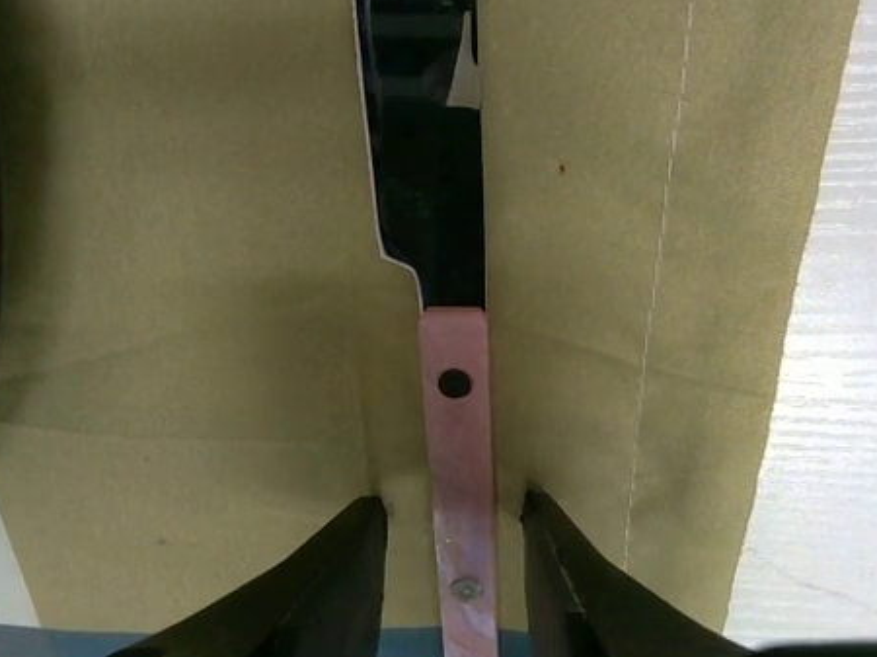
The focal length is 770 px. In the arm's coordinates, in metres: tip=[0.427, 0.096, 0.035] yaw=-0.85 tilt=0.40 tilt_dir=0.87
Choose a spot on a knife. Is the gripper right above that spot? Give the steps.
Knife: at (455, 425)
Spot straight below the gripper: (454, 510)
Offset right in the picture ≈ 0.001 m
Offset up in the picture ≈ 0.019 m
Picture right, in the arm's axes = (cos(yaw), sin(yaw)) = (cos(-0.85), sin(-0.85)) = (0.660, -0.751)
Picture up, in the arm's axes = (-sin(yaw), cos(yaw)) = (0.751, 0.660)
Move = offset right · picture right + offset up · picture up = 0.001 · (0.660, -0.751) + 0.019 · (0.751, 0.660) = (0.015, 0.012) m
Goal = tip + move = (0.427, 0.096) + (0.015, 0.012) = (0.442, 0.108) m
Distance to move = √(0.015² + 0.012²) = 0.019 m
Lined up (within 0.02 m)? 0.019 < 0.02, so yes
